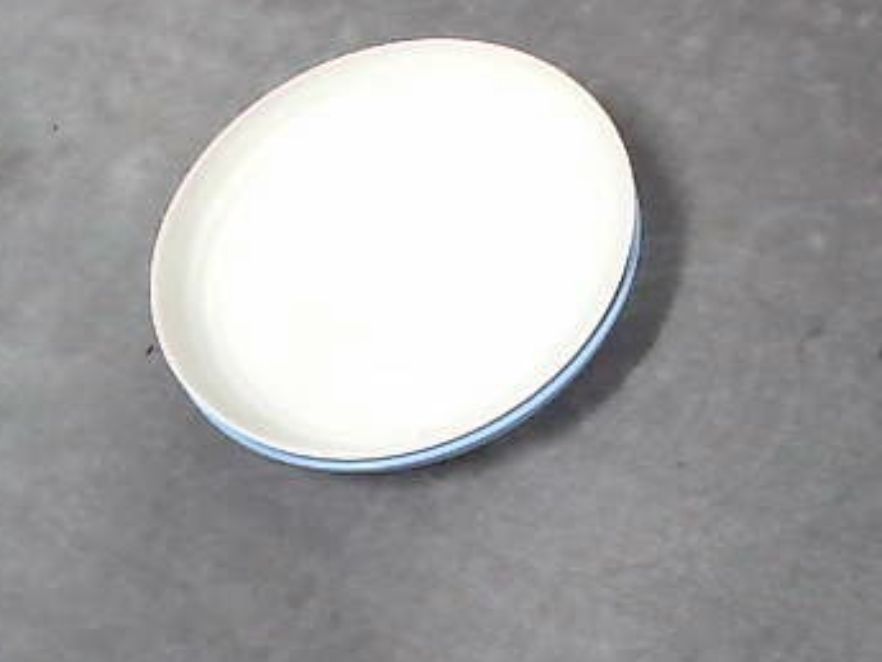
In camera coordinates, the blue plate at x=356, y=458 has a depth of 420 mm.
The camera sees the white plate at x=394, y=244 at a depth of 491 mm.
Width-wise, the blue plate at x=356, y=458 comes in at 200 mm.
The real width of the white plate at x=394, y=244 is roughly 200 mm.
